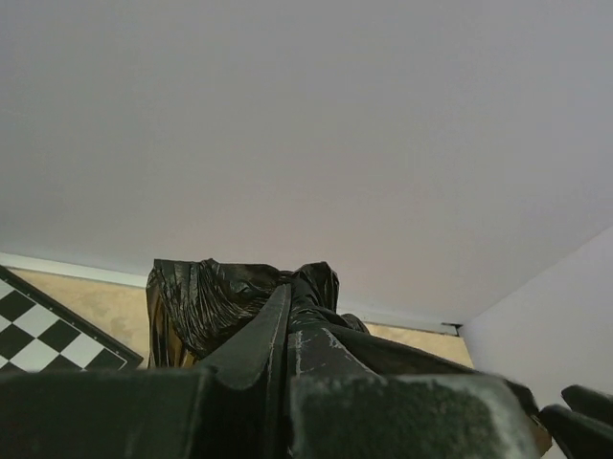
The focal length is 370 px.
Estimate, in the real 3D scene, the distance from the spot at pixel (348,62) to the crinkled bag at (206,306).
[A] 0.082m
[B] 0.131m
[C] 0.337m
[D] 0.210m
C
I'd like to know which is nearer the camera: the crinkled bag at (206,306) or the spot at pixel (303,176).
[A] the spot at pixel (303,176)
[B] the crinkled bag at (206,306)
B
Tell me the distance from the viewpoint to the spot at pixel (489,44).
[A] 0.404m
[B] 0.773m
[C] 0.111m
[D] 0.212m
A
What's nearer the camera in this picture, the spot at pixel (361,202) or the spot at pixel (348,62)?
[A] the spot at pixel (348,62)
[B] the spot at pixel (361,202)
A
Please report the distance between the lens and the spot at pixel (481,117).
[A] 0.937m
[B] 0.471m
B
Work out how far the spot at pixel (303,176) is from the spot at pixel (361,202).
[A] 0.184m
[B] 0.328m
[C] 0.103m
C
